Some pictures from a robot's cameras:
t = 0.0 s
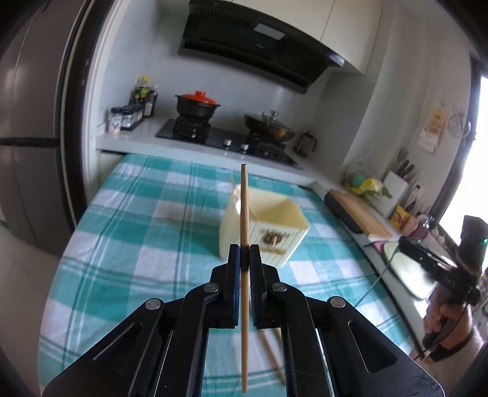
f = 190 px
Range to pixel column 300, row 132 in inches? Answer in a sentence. It's 52.9 inches away.
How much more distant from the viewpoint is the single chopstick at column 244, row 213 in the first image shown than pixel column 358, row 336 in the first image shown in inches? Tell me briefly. Roughly 4.1 inches farther from the camera.
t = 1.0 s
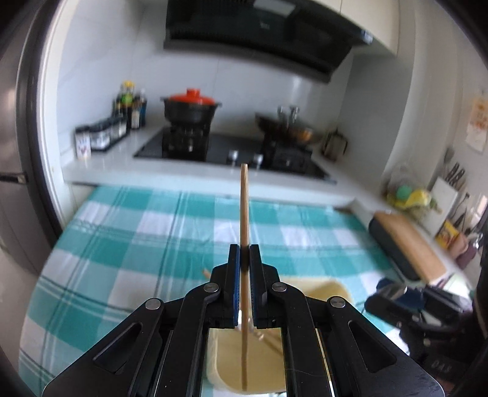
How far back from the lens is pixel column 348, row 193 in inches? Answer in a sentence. It's about 24.8 inches away.
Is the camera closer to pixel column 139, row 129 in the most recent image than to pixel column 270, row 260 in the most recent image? Nope.
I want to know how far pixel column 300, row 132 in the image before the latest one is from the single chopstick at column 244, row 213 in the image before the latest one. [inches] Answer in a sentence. I get 54.8 inches.
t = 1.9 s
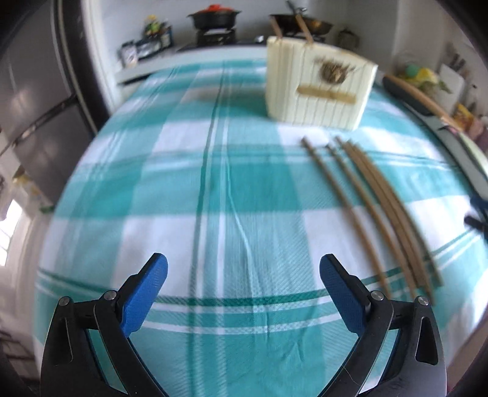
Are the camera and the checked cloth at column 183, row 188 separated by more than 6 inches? Yep.
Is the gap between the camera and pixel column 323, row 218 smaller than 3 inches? Nope.
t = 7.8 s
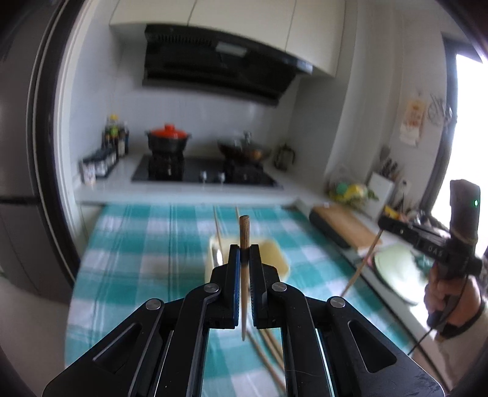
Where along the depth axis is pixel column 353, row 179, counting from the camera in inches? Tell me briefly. 36.6 inches.
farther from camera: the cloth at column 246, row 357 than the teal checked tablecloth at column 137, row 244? Nope.
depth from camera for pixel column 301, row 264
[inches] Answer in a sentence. It's 22.3 inches away.
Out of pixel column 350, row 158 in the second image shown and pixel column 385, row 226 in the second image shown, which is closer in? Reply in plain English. Pixel column 385, row 226 in the second image shown, by the look of it.
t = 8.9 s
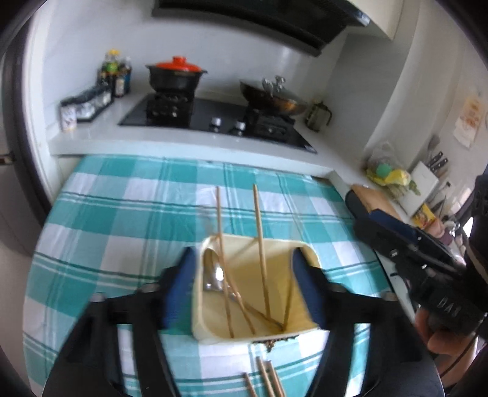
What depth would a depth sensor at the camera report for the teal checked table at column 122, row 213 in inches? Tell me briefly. 13.2 inches from the camera.
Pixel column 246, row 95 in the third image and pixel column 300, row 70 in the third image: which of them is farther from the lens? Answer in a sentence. Pixel column 246, row 95 in the third image is the farther one.
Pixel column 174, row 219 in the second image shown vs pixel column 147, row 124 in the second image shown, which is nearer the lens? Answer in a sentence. Pixel column 174, row 219 in the second image shown is closest.
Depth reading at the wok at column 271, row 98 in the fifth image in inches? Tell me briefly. Depth: 23.8 inches.
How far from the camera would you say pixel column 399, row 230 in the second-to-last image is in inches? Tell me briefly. 6.9 inches from the camera.
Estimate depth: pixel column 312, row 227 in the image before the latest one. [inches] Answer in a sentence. It's roughly 31.5 inches from the lens.
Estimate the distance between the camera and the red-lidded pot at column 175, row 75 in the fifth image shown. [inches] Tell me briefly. 20.6 inches.
